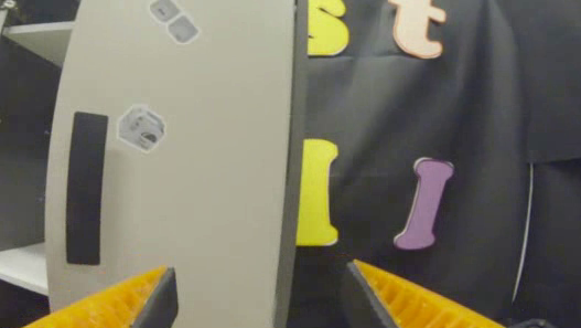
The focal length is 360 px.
<question>Which is farther out, the spot at (227, 27) or the spot at (427, 307)?</question>
<answer>the spot at (227, 27)</answer>
<question>In this picture, how far from the camera is the spot at (51, 43) (inches)?</question>
<answer>18.0 in</answer>
<question>Depth estimate for the spot at (108, 316), please. (in inches)</question>
<answer>3.9 in</answer>
